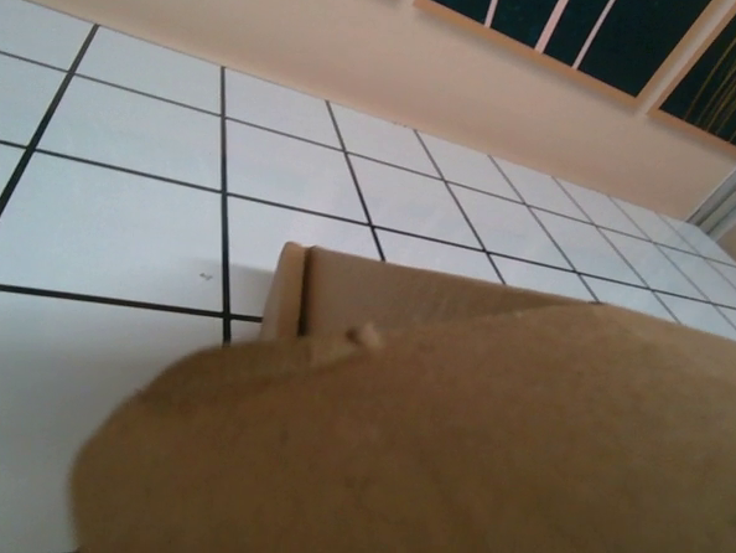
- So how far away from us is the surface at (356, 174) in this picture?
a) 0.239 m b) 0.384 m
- b
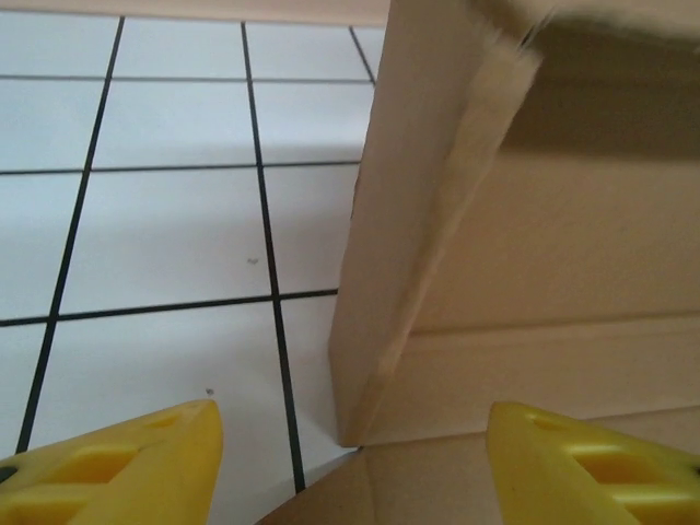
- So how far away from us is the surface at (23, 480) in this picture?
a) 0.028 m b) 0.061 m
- b
